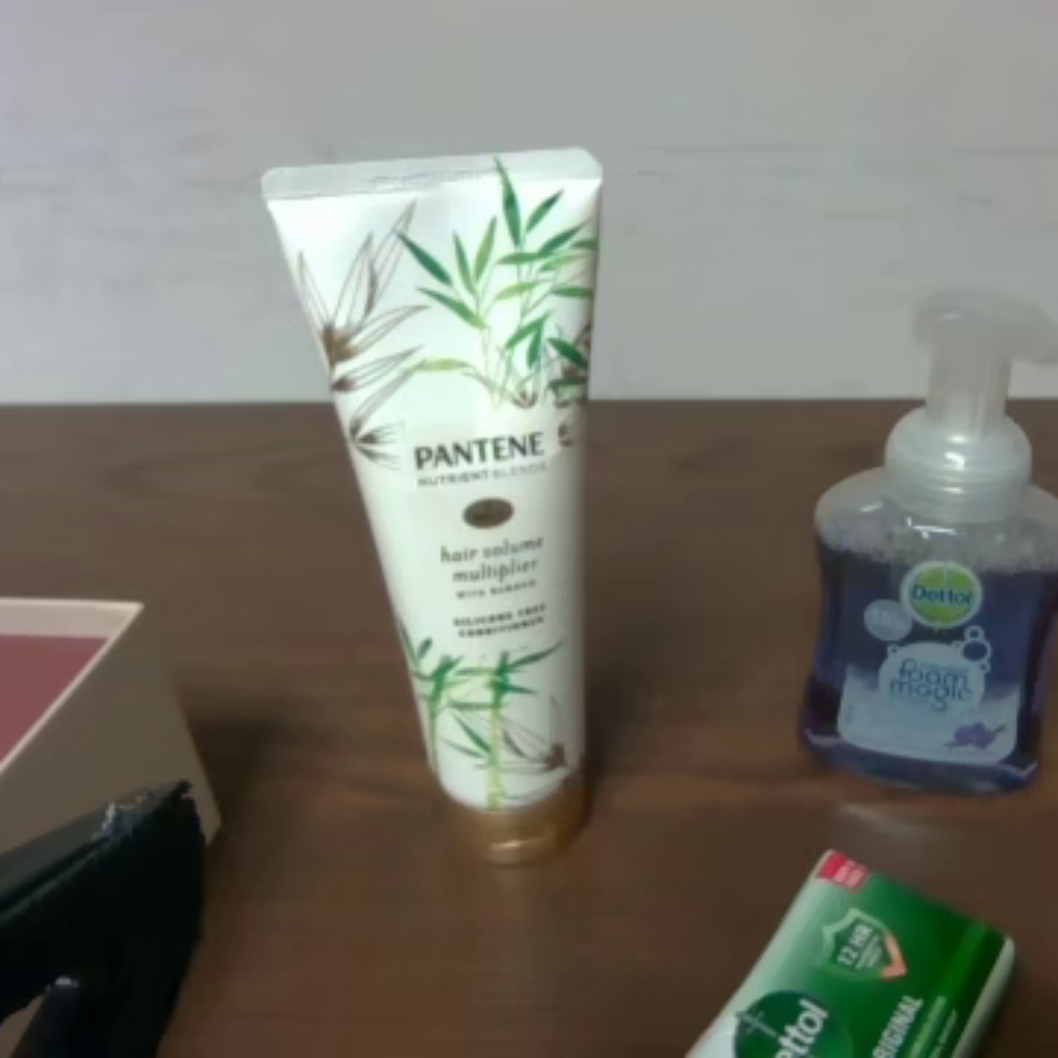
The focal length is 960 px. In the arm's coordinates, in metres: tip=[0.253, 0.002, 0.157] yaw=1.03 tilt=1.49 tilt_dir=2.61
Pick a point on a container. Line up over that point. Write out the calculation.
Container: pixel (465, 468)
Spot straight below the gripper: below the image
Gap right in the image ≈ -0.051 m
Gap up in the image ≈ 0.153 m
Image right, in the arm's axes = (cos(yaw), sin(yaw)) = (cos(1.03), sin(1.03)) = (0.515, 0.857)
Image up, in the arm's axes = (-sin(yaw), cos(yaw)) = (-0.857, 0.515)
Move = gap right · image right + gap up · image up = -0.051 · (0.515, 0.857) + 0.153 · (-0.857, 0.515) = (-0.157, 0.035) m
New position = tip + move = (0.253, 0.002) + (-0.157, 0.035) = (0.096, 0.037) m
Distance to move = √((-0.157)² + 0.035²) = 0.161 m
Already lined up (within 0.02 m)? 0.161 ≥ 0.02, so no
